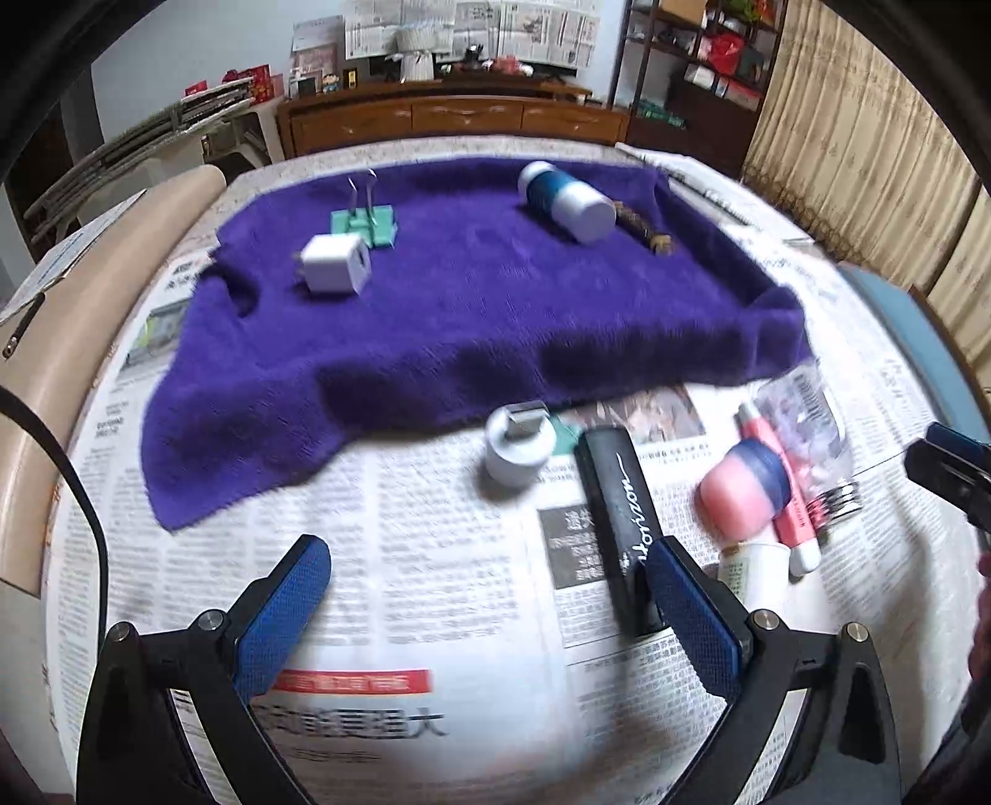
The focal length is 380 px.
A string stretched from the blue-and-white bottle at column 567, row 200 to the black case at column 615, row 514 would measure 19.7 centimeters.
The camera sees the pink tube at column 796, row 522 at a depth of 12.2 centimeters.
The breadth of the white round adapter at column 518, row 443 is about 2.3 centimeters.
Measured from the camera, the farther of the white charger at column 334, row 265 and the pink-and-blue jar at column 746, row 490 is the white charger.
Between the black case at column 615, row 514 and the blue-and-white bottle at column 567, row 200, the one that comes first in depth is the black case.
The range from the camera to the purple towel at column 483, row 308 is 18.4 centimeters.
